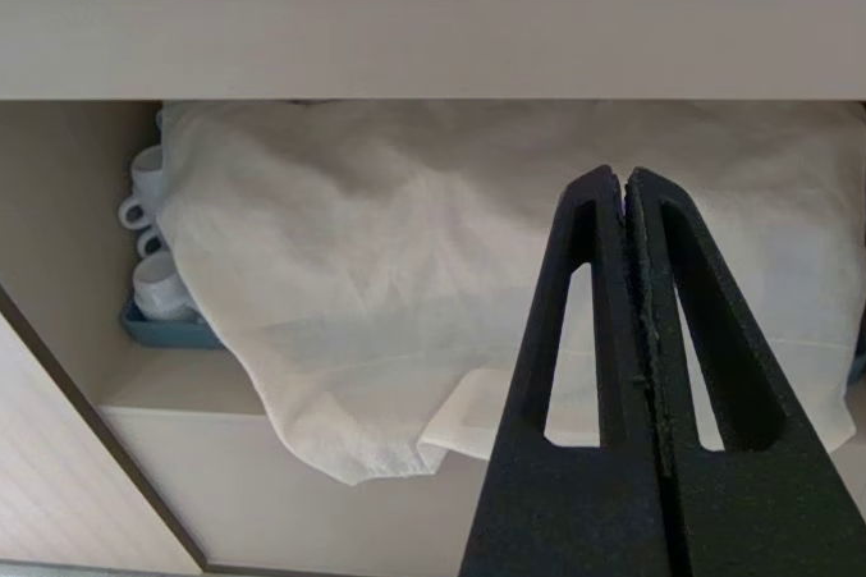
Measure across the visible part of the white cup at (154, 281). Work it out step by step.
Actual span ~ 7.4 cm
Edges: (144, 258), (172, 320)
Apparent span = sqrt((172 - 144)**2 + (320 - 258)**2) = 68 px
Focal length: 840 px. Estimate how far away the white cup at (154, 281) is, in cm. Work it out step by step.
Depth = focal length * actual span / apparent span = 840 * 7.4 / 68 = 91.4 cm
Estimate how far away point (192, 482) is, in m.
0.969
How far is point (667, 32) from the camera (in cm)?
50.4
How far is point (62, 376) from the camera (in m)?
0.833
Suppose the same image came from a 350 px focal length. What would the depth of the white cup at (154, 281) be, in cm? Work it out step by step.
Depth = focal length * actual span / apparent span = 350 * 7.4 / 68 = 38.1 cm
